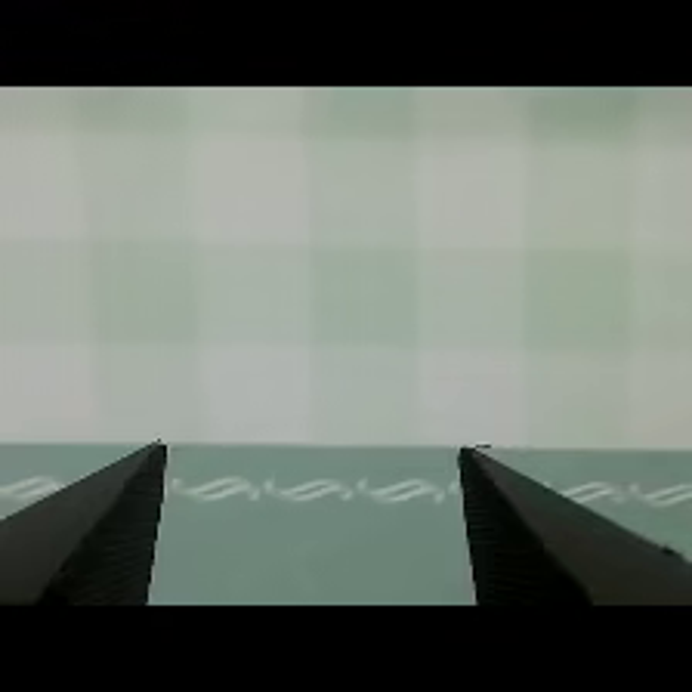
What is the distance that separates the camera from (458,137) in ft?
0.884

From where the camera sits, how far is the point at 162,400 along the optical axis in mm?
277

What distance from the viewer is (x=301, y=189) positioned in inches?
10.62

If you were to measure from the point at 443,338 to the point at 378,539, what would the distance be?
8.2 centimetres

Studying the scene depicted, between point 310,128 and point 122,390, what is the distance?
0.389ft

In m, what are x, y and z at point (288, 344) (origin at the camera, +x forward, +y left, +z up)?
(0.277, 0.013, 0.005)

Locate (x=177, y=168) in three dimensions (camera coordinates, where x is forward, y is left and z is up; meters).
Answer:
(0.267, 0.052, 0.068)

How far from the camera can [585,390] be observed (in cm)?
28.5

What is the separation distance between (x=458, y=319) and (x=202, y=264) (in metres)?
0.097

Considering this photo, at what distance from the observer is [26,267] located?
270mm

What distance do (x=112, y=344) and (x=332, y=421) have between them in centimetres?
8.6

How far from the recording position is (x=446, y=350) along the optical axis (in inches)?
11.03

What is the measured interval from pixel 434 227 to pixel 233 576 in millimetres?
155

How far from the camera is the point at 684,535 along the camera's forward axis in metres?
0.295

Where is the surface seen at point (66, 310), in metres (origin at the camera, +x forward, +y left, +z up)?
(0.271, 0.093, 0.017)

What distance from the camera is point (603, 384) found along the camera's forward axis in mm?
285

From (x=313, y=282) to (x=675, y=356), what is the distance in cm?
14.2

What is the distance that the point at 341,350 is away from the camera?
278 mm
